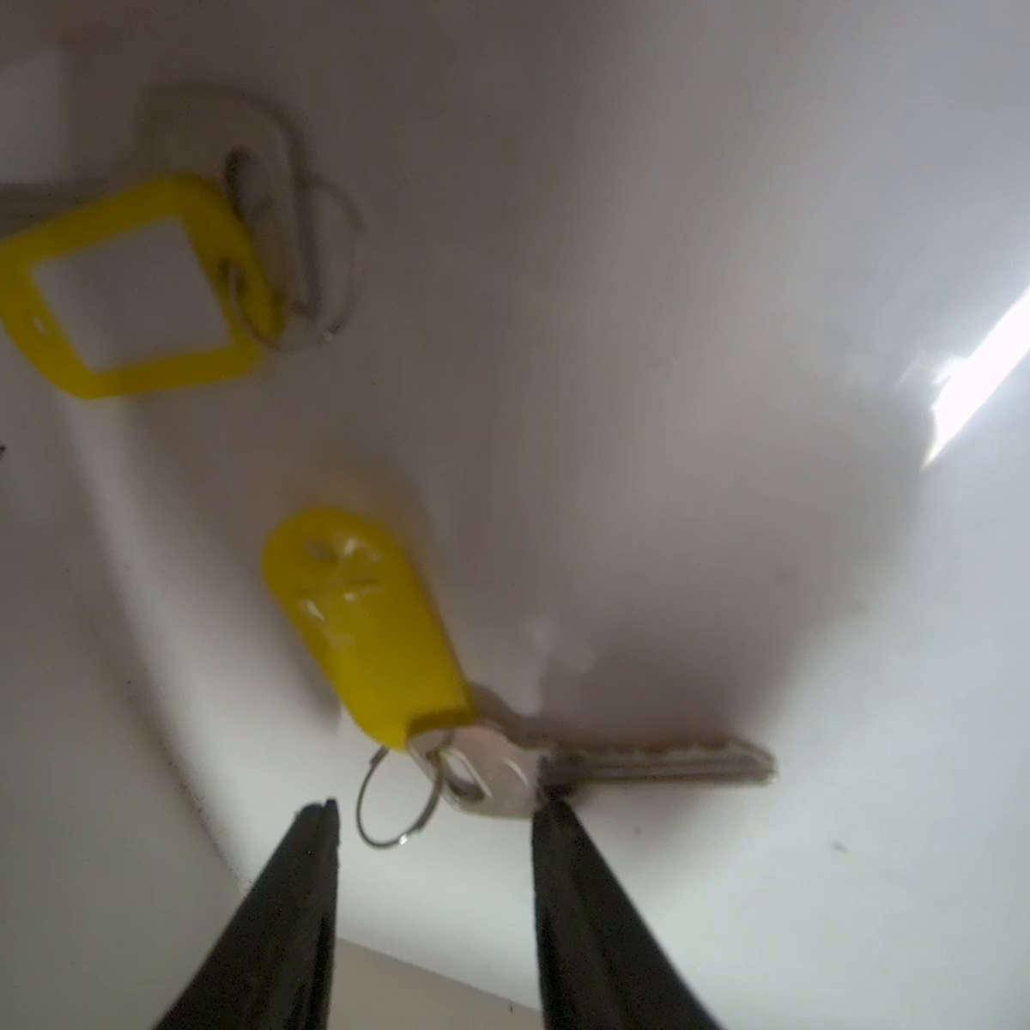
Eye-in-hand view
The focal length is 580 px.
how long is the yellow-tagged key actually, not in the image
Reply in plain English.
Based on the photo, the length of the yellow-tagged key is estimated at 0.040m.
